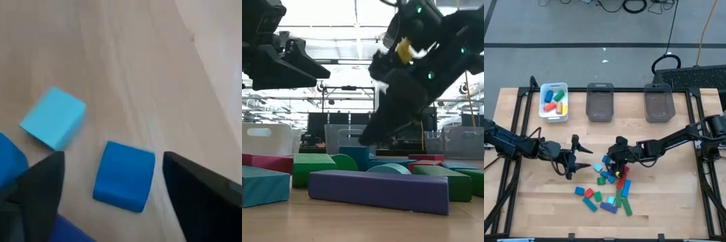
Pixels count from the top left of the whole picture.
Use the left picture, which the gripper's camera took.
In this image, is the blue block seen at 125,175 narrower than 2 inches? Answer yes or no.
Yes.
